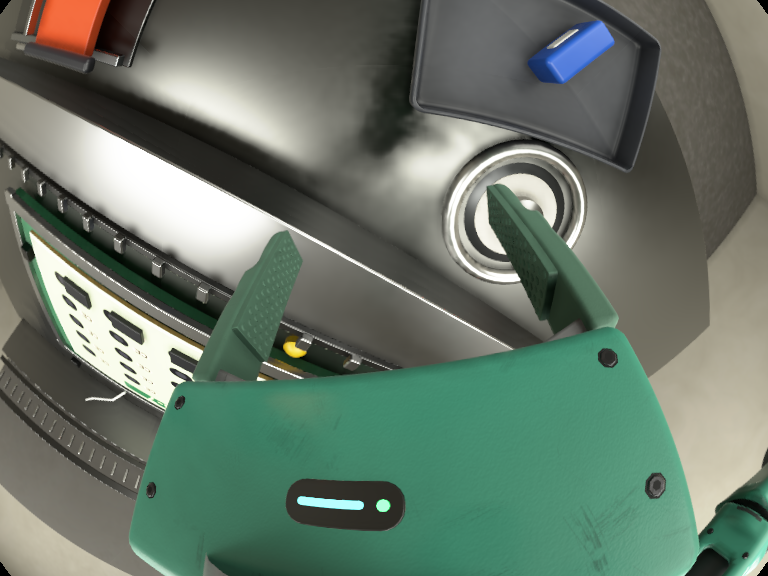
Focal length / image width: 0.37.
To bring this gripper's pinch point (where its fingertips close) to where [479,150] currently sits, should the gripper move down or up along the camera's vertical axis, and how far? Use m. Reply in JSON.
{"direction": "up", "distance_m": 0.067}

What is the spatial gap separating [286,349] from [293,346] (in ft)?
0.037

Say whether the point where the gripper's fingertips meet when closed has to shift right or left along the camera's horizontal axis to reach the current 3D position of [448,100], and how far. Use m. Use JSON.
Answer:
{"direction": "right", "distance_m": 0.041}

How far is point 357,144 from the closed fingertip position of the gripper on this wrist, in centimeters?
8.3

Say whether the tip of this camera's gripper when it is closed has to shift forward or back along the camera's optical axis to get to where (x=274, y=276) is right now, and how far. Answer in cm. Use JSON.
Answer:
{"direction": "back", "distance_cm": 1.9}

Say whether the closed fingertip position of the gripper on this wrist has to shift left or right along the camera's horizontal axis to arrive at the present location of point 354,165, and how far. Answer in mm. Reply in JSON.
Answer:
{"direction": "left", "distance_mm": 23}

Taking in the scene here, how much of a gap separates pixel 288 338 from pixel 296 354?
0.83 inches

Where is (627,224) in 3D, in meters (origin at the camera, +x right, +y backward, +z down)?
(0.245, -0.207, -0.064)

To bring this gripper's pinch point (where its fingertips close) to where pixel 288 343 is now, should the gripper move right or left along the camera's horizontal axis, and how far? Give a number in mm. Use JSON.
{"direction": "left", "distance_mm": 112}

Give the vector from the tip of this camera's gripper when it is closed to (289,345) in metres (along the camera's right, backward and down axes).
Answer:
(-0.111, -0.168, 0.099)

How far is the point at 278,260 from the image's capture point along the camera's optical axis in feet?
0.429

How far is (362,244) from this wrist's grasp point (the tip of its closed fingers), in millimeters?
68

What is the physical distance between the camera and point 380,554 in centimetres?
2.7

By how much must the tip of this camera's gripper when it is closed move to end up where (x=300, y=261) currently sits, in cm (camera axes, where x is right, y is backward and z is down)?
(-4.9, -1.2, 1.8)

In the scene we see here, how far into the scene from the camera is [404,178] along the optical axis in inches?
7.86

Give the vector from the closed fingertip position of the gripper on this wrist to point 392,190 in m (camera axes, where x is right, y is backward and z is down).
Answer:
(0.005, -0.064, -0.041)

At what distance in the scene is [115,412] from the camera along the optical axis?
544 millimetres

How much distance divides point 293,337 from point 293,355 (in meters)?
0.022

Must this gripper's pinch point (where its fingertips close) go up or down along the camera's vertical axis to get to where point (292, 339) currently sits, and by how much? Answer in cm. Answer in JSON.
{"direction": "down", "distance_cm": 9.2}

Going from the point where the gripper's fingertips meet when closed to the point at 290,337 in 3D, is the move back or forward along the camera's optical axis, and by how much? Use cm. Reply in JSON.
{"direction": "forward", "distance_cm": 17.4}
